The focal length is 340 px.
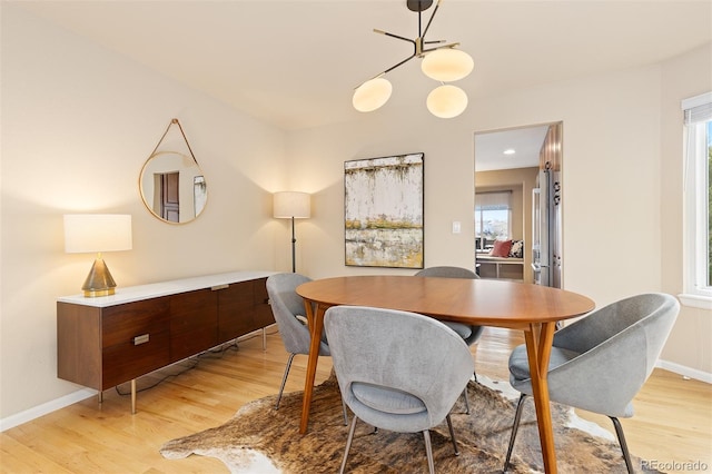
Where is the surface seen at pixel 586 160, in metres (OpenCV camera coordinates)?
(2.03, -0.67, 3.00)

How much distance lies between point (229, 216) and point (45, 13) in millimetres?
1969

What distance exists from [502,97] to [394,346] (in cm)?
305

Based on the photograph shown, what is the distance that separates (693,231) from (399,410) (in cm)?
286

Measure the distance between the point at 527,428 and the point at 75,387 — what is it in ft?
9.41

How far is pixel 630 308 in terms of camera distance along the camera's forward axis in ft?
5.18

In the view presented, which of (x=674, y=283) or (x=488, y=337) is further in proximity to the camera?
(x=488, y=337)

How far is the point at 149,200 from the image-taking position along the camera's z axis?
276 cm

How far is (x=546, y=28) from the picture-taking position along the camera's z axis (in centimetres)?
224

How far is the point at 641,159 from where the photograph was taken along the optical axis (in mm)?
2822

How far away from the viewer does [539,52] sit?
2557 millimetres

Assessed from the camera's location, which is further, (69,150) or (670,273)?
(670,273)

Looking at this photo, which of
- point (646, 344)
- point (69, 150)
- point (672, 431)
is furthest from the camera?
point (69, 150)

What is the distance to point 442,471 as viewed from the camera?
154cm

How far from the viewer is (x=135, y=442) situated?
71.9 inches

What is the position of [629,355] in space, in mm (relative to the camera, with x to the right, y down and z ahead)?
(983, 426, 1225)

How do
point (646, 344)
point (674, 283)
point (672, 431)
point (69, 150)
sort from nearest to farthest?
point (646, 344), point (672, 431), point (69, 150), point (674, 283)

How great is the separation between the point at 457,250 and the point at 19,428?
3514 mm

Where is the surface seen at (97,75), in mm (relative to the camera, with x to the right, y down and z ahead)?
(-1839, -1151, 2420)

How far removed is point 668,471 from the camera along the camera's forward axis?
1.55m

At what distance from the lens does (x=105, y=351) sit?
1.97 metres

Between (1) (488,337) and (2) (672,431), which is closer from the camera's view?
(2) (672,431)

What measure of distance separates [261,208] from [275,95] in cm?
131
